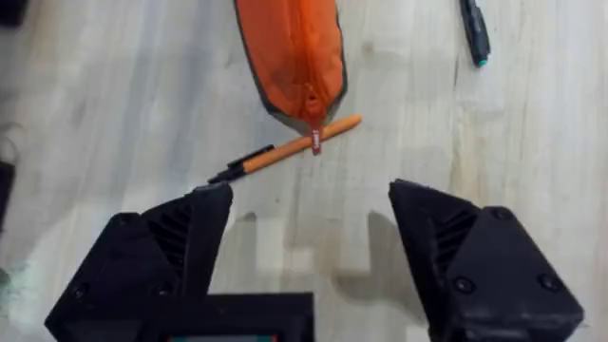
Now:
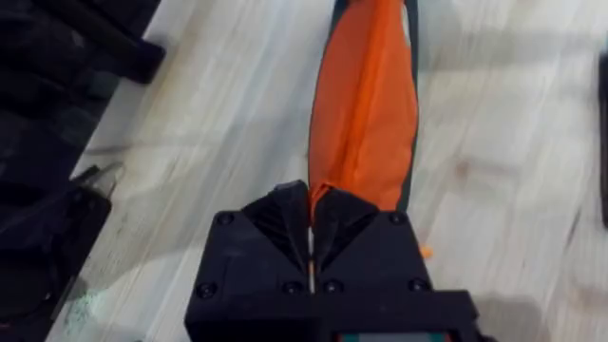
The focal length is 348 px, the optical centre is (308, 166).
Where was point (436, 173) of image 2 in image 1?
[348, 53]
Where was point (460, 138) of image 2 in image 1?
[359, 21]
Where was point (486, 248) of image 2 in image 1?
[401, 103]
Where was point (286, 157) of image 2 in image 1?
[208, 70]
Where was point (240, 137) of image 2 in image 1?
[153, 61]
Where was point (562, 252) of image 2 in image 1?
[453, 91]
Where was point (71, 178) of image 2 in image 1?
out of view
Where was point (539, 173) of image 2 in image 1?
[424, 36]
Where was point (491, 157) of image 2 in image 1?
[387, 31]
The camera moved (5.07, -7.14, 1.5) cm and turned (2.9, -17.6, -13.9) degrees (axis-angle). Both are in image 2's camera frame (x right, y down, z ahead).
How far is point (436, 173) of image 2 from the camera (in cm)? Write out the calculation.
In image 1: (348, 53)
Lens distortion: small
Without the rotation = (348, 53) rotated by (-2.9, 17.6, 13.9) degrees = (489, 89)
Shift in y = 89 - 173 = -84 px
Pixels from centre = 89 - 166 = -77 px
Depth = (focal length · move down - pixels from centre · move ahead) / shift = (348 · (-7.14) - (-77) · 1.5) / (-84) = (-2484.72 - (-115.5)) / (-84) = -2369.22 / (-84) = 28.2 cm
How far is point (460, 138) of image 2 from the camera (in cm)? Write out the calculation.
In image 1: (359, 21)
Lens distortion: small
Without the rotation = (359, 21) rotated by (-2.9, 17.6, 13.9) degrees = (510, 58)
Shift in y = 58 - 138 = -80 px
Pixels from centre = 58 - 166 = -108 px
Depth = (focal length · move down - pixels from centre · move ahead) / shift = (348 · (-7.14) - (-108) · 1.5) / (-80) = (-2484.72 - (-162)) / (-80) = -2322.72 / (-80) = 29.0 cm
